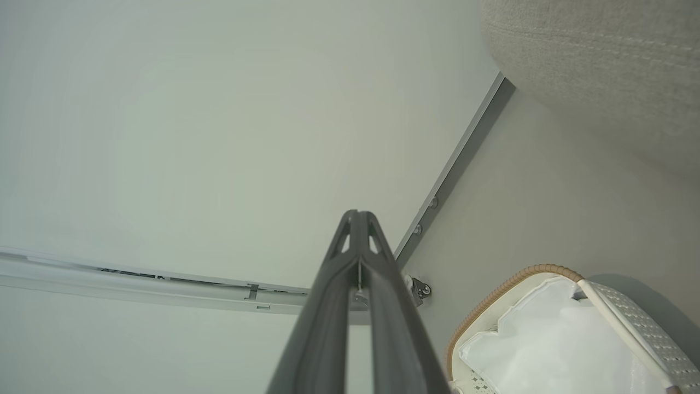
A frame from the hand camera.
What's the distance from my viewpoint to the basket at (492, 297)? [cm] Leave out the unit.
41.7
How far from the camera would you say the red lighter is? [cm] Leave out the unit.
Red lighter not found.
